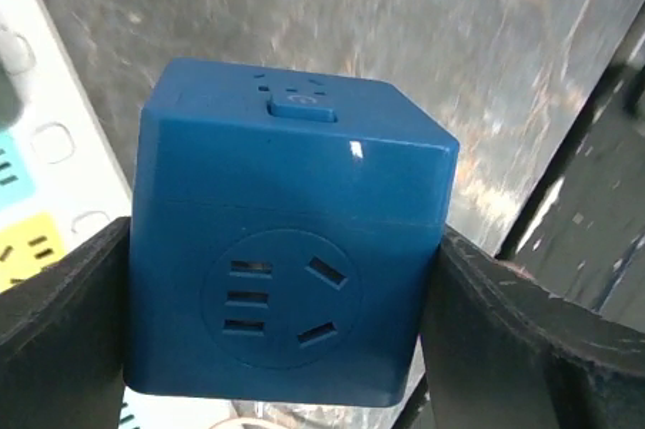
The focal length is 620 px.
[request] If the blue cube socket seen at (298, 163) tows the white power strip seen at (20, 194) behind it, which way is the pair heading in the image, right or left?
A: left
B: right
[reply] B
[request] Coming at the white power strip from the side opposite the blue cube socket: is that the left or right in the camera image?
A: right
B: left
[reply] B
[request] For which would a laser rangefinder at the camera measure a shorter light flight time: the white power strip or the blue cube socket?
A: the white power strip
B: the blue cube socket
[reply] B
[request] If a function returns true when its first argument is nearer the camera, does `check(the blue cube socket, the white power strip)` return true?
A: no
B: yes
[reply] B
